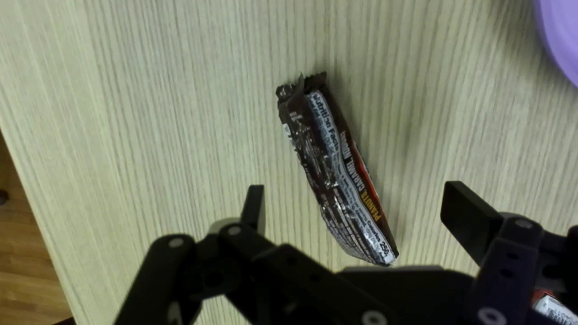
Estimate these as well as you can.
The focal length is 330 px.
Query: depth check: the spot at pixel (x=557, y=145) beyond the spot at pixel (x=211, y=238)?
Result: Yes.
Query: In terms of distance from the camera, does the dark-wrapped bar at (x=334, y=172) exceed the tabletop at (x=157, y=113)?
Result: No.
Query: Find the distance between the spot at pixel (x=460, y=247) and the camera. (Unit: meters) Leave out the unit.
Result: 0.214
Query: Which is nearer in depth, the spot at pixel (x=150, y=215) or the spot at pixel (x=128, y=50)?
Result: spot at pixel (x=128, y=50)
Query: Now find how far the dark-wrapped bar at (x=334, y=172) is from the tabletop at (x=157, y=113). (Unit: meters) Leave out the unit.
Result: 0.124
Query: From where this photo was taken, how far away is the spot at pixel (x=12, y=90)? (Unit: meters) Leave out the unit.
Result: 0.234
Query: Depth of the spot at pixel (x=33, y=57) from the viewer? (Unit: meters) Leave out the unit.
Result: 0.221
